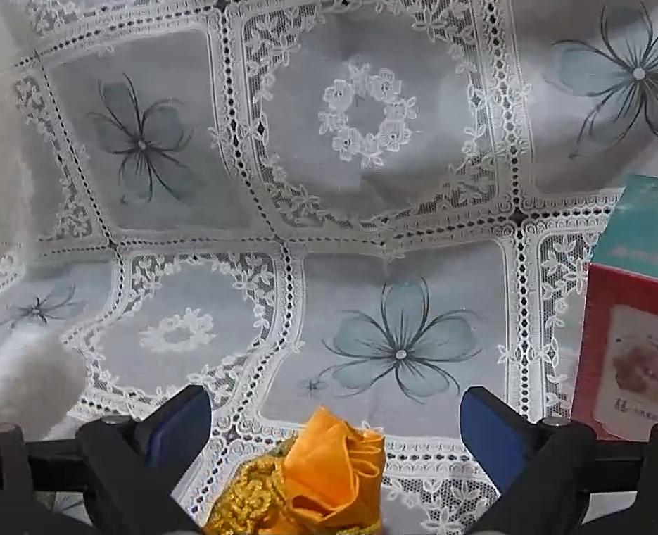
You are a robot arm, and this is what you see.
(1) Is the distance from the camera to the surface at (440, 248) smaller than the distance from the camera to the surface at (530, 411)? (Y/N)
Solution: N
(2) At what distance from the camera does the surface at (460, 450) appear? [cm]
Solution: 19.2 cm.
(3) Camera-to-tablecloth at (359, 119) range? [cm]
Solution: I'd estimate 22.6 cm.
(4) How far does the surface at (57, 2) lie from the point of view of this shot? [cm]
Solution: Its depth is about 23.3 cm.
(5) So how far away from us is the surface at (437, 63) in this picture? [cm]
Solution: Roughly 21.4 cm.
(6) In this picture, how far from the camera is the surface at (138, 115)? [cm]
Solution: It's 25.2 cm away.
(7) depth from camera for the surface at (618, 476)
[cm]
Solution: Depth: 7.9 cm.
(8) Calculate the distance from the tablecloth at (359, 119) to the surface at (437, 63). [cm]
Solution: It comes to 4.3 cm.
